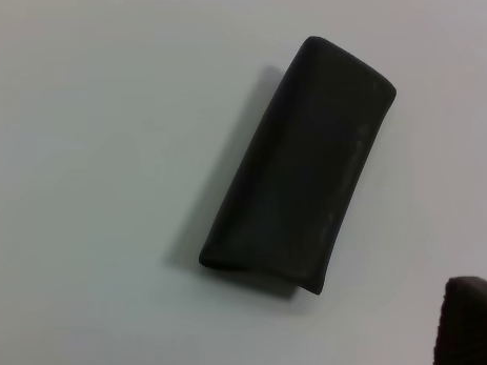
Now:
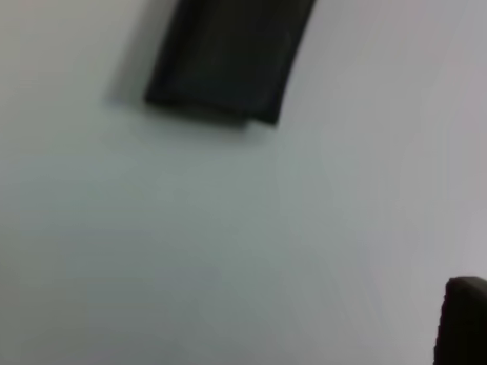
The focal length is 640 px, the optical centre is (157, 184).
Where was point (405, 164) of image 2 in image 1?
hidden
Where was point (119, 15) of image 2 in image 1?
[180, 181]
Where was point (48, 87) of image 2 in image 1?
[113, 235]
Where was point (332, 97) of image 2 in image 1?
[372, 261]
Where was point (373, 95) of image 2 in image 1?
[411, 262]
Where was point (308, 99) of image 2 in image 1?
[349, 261]
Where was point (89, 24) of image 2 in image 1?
[154, 187]
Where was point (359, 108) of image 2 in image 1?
[397, 273]
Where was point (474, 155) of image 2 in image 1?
out of view
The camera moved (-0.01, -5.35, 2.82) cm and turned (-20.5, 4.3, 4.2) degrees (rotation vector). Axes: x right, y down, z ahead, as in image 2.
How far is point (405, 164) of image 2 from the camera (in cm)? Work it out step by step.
Same point in image 1: hidden, so can't triangulate
Depth ≈ 35.1 cm
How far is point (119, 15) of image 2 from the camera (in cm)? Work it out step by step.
Same point in image 1: (180, 181)
Lens distortion: small
With the camera's turn undone = (180, 181) rotated by (20.5, -4.3, -4.2) degrees = (122, -59)
Disparity in y = -59 − 15 = -74 px
Pixels from centre = -59 − 184 = -243 px
Depth = (focal length × move down − pixels from centre × move ahead) / disparity = (640 × (-5.35) − (-243) × 2.82) / (-74) = (-3424 − (-685.26)) / (-74) = -2738.74 / (-74) = 37.0 cm
